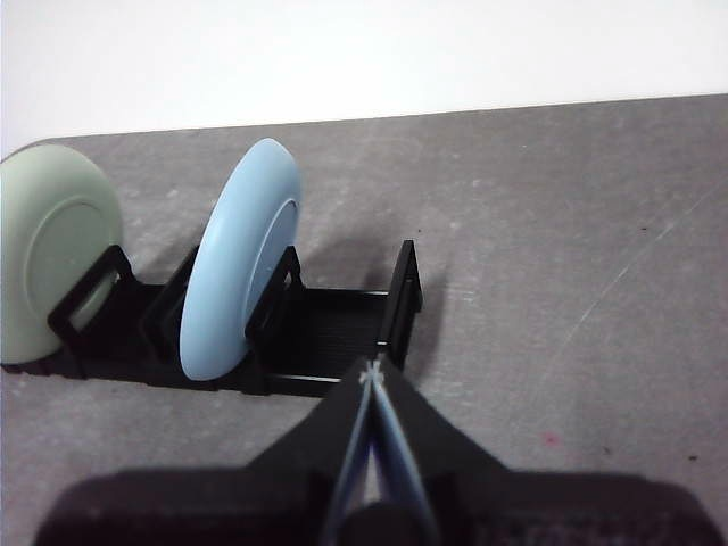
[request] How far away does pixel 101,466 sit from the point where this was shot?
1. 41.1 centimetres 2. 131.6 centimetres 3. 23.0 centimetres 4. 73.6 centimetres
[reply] 1. 41.1 centimetres
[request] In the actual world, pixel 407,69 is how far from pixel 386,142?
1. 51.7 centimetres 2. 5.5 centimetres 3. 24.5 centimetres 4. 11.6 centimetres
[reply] 4. 11.6 centimetres
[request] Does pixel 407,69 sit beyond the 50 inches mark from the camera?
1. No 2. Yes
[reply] 1. No
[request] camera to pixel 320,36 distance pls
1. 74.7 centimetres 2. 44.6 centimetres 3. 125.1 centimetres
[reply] 1. 74.7 centimetres
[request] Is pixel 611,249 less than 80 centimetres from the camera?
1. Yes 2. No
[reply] 1. Yes
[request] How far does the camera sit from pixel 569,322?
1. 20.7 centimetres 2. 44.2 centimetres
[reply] 2. 44.2 centimetres
